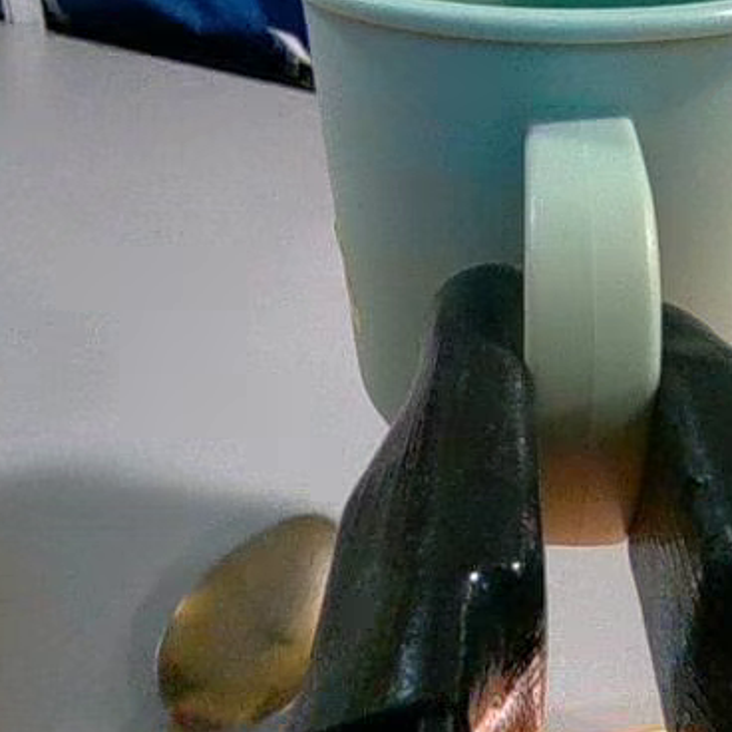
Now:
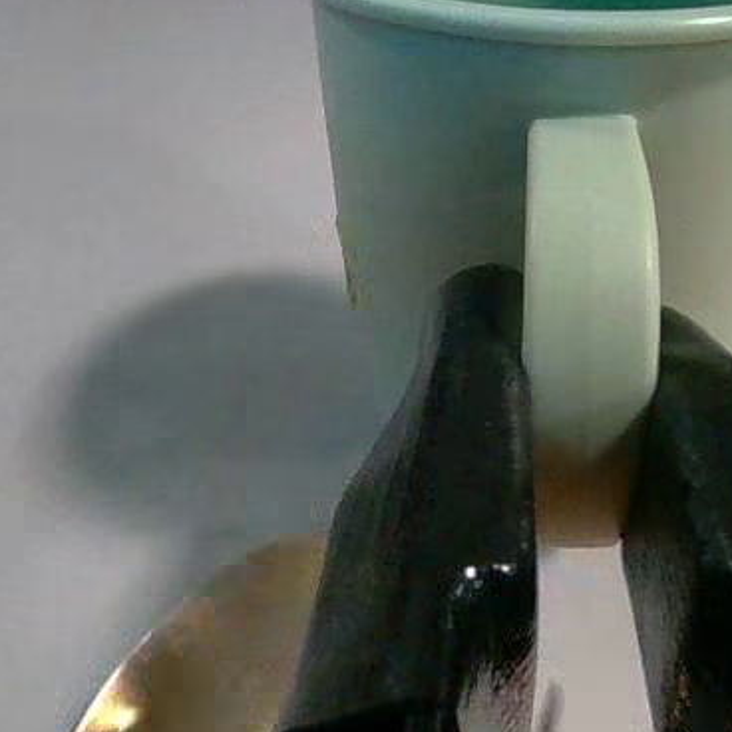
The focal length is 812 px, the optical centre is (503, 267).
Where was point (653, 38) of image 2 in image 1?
moved
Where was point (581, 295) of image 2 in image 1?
moved
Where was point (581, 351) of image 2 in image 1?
moved
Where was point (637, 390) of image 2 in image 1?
moved
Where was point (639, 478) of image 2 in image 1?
on the gripper
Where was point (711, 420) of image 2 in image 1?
on the gripper
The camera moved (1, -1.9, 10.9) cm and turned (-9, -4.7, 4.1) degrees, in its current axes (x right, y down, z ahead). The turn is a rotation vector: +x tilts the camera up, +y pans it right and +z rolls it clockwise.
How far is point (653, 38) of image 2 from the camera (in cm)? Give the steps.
Match in image 1: it moved, so can't triangulate
Depth ~ 9.4 cm
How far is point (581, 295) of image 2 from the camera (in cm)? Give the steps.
Match in image 1: it moved, so can't triangulate
Depth ~ 7.2 cm
